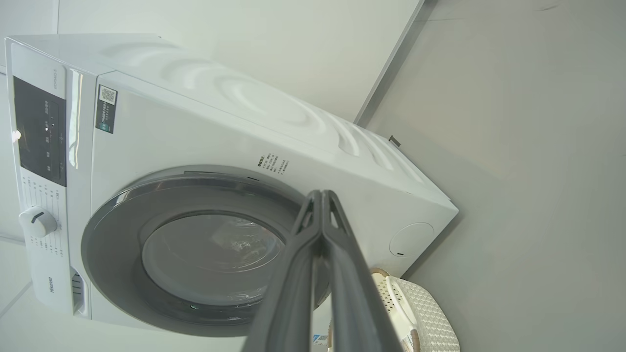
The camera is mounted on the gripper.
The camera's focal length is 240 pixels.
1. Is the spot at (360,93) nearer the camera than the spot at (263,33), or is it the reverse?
spot at (263,33)
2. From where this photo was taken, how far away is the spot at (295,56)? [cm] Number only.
88.0
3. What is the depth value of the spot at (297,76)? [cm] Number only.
91.5
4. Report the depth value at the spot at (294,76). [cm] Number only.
91.2
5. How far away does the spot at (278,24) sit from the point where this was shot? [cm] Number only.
82.0
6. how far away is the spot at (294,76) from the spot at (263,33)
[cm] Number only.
17.4
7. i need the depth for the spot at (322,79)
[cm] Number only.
94.0
